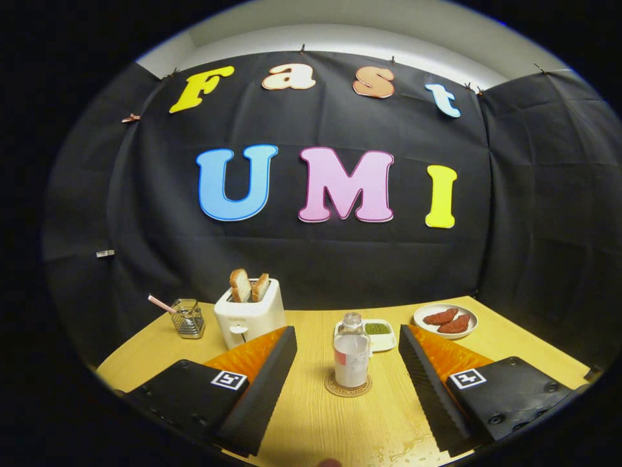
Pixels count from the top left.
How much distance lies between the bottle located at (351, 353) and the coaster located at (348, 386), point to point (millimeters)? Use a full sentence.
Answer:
The direct distance between the bottle located at (351, 353) and the coaster located at (348, 386) works out to 110 mm.
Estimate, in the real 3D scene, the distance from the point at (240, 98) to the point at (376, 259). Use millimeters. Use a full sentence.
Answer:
Going straight from the point at (240, 98) to the point at (376, 259) covers 969 mm.
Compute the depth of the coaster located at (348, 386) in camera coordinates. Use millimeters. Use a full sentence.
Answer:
The distance from the camera to the coaster located at (348, 386) is 274 mm.
